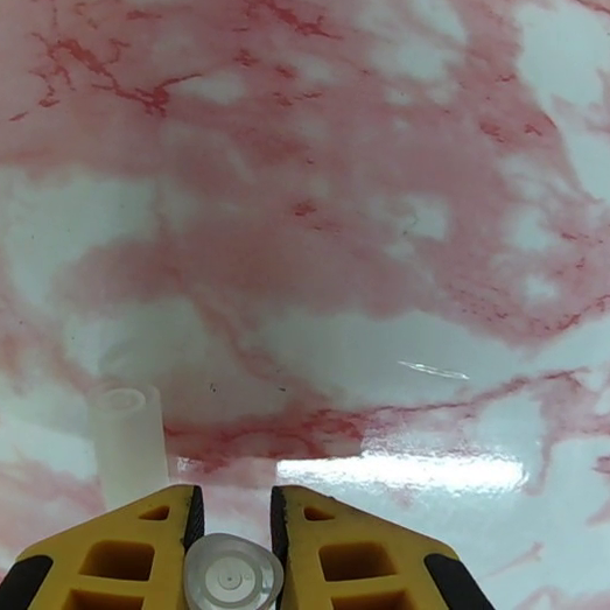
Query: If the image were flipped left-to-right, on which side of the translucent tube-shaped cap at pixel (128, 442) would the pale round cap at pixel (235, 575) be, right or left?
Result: left
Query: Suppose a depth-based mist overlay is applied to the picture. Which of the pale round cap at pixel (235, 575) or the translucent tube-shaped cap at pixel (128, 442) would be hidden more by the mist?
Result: the translucent tube-shaped cap
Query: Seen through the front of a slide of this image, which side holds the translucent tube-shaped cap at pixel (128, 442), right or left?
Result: left
